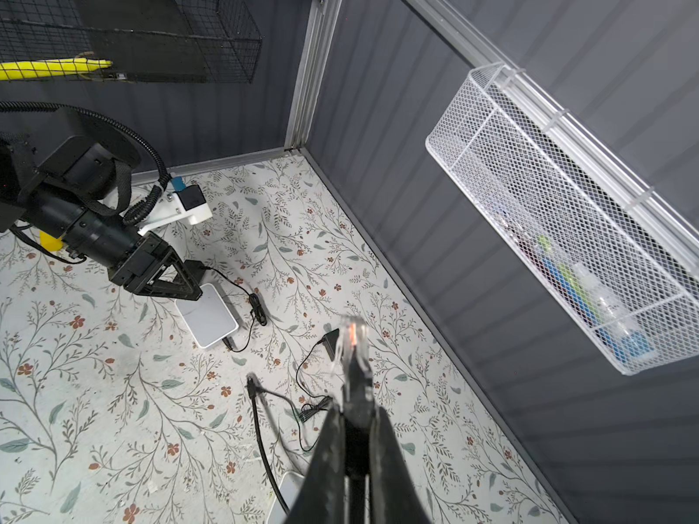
What is the depth value of the spot at pixel (499, 288)?
A: 574 mm
B: 320 mm
Answer:
A
Who's farther from the camera here, the spot at pixel (316, 306) or the spot at pixel (652, 227)?
A: the spot at pixel (652, 227)
B: the spot at pixel (316, 306)
Answer:
B
I want to know how far the spot at pixel (162, 85) is from the camera.
A: 601 mm
B: 73 mm
C: 147 mm
D: 298 mm
Answer:
A
Distance from camera: which is greater, the spot at pixel (385, 338) or the spot at pixel (665, 84)?
A: the spot at pixel (385, 338)
B: the spot at pixel (665, 84)
Answer:
A
Camera distance of the spot at pixel (678, 208)?
A: 558 mm
B: 343 mm
Answer:
B
